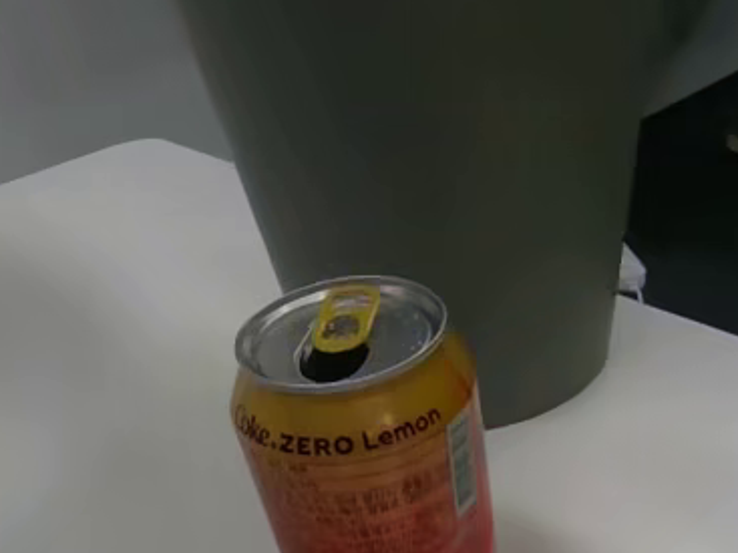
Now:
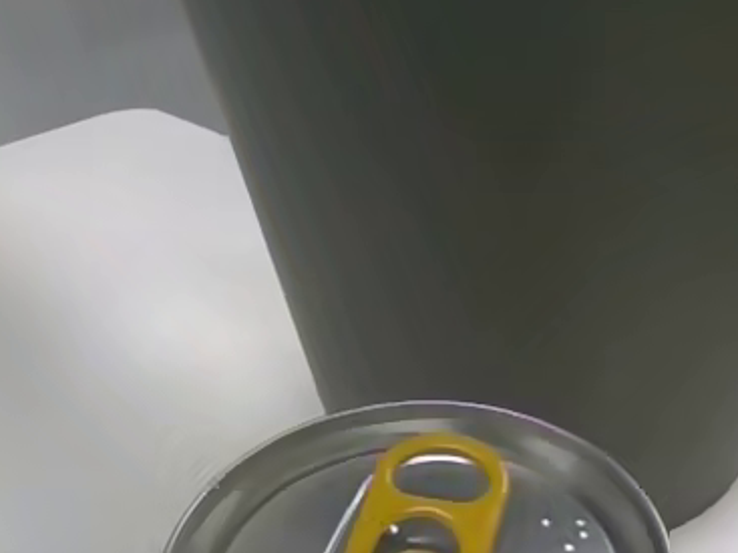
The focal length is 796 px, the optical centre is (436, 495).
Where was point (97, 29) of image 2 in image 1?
[99, 68]
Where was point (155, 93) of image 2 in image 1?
[152, 124]
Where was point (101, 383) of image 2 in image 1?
[136, 347]
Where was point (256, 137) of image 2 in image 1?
[251, 155]
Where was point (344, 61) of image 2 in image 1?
[302, 108]
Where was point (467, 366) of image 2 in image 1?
hidden
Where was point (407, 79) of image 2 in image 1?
[338, 118]
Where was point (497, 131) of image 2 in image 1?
[392, 146]
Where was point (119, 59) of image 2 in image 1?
[119, 94]
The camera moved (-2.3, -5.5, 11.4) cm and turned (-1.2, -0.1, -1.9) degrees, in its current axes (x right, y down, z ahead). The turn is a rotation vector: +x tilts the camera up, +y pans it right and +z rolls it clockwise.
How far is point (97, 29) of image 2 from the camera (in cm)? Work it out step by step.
Same point in image 1: (99, 68)
Lens distortion: too large to triangulate
Depth by eye ≈ 130.7 cm
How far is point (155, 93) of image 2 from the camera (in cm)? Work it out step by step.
Same point in image 1: (152, 124)
Lens distortion: small
With the camera's turn undone = (152, 124) rotated by (1.2, 0.1, 1.9) degrees = (164, 94)
Shift in x = 164 - 155 = 9 px, too small to triangulate
Depth by eye ≈ 142.0 cm
